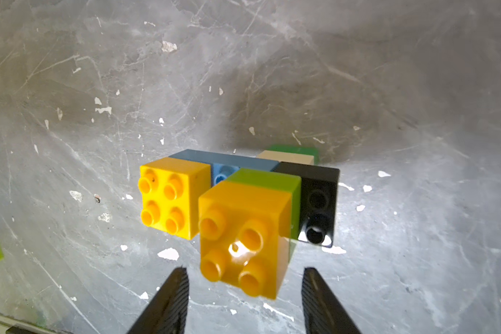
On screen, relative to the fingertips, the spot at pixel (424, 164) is higher.
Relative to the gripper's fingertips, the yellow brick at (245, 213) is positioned 0.1 centimeters right, 2.8 centimeters up and 0.4 centimeters forward.
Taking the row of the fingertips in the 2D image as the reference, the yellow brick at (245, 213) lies above it.
